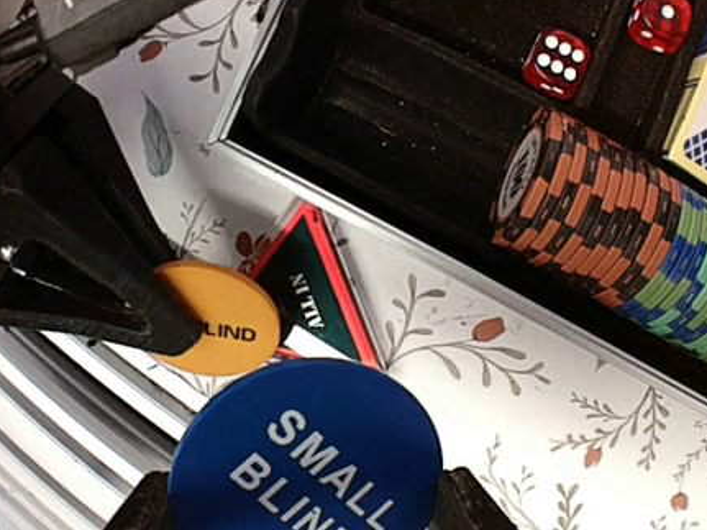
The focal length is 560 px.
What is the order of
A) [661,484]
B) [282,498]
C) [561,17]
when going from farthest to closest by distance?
[661,484] > [561,17] > [282,498]

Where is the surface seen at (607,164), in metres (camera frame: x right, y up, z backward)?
(0.062, 0.023, -0.125)

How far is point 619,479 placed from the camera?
0.175 metres

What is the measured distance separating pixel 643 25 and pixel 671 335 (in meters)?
0.088

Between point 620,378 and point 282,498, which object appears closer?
point 282,498

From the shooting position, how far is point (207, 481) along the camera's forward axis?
8.5 cm

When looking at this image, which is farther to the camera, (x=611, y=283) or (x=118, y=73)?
(x=118, y=73)

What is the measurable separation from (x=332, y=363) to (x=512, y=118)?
0.334 ft

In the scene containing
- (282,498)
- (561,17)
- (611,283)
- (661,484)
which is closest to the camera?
(282,498)

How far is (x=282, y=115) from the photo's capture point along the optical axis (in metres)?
0.158

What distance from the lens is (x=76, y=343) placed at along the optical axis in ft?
0.744

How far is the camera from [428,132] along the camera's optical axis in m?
0.166

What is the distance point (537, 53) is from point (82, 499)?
0.820 ft

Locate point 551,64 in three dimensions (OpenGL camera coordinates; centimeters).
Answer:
(5.6, 5.4, -14.2)

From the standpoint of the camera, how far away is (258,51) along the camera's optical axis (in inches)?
5.68

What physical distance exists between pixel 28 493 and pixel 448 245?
227 mm

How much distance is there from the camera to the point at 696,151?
13.4 cm

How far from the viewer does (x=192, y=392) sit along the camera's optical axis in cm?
20.7

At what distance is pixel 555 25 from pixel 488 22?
0.021 meters

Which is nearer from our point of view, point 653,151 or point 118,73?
point 653,151

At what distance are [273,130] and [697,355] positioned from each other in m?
0.136

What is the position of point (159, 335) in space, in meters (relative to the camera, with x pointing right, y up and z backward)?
(-0.057, -0.022, -0.159)

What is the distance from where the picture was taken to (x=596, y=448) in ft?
0.575
